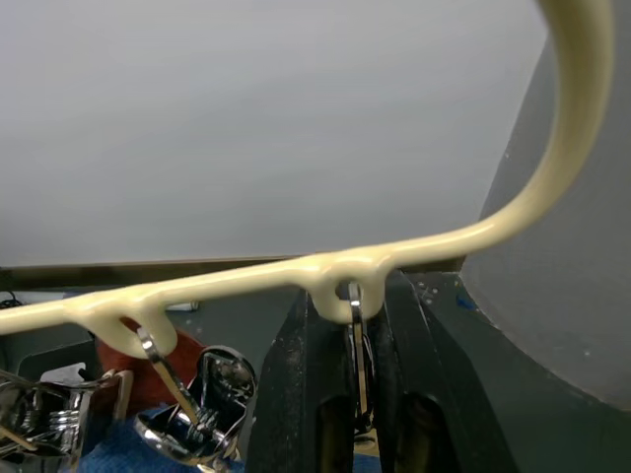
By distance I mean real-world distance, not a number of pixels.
Operator: If I drew a straight line from point (x=500, y=235) to point (x=579, y=64), how long would it be?
Robot: 33 mm
Operator: What's the camera's distance to point (x=583, y=26)?
Robot: 64 mm
Operator: What's the distance to point (x=405, y=308) from the camera position?
Robot: 75 mm
Operator: Measure point (x=371, y=323) to point (x=405, y=308), straight line.
Robot: 7 mm
Operator: Point (x=265, y=374) is less than 100 mm from camera, true? True or false?
Robot: True
Operator: What's the spatial distance between point (x=583, y=26) and point (x=597, y=119)?
Robot: 17 mm
